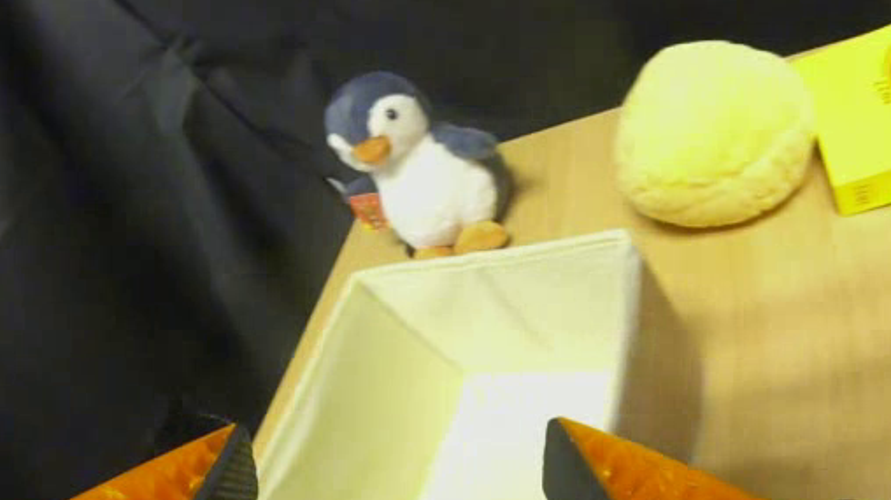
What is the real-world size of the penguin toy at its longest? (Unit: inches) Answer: 8.1
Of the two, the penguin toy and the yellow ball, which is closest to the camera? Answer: yellow ball
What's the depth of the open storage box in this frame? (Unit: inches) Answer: 13.6
